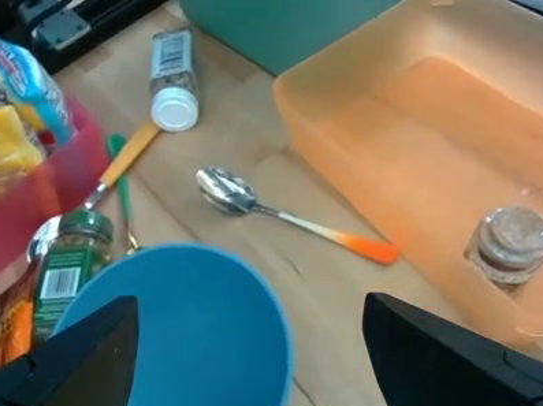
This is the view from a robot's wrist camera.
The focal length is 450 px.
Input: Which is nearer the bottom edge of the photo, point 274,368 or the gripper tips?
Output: point 274,368
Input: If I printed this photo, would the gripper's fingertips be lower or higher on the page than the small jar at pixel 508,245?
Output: lower
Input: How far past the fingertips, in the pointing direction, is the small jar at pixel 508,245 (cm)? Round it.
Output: 14cm
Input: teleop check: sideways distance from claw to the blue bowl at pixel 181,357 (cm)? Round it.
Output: 4cm left
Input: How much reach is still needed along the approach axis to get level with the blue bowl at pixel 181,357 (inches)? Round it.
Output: 7in
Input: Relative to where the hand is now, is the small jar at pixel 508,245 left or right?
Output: right
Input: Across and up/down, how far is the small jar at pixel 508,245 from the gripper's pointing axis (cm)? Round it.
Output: 16cm right / 4cm down
